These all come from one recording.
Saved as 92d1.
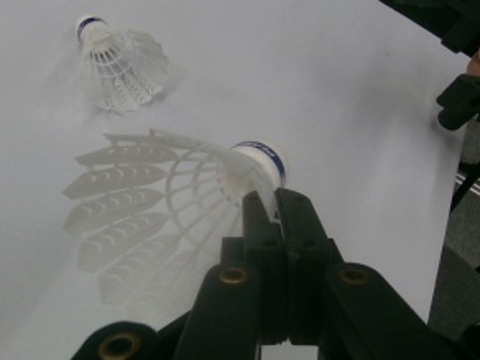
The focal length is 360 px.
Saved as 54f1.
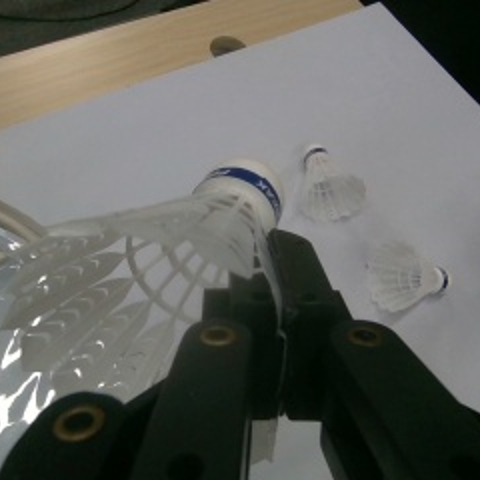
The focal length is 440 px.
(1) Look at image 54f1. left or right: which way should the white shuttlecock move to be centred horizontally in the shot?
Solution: Left.
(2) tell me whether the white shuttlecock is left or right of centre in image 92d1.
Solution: Left.
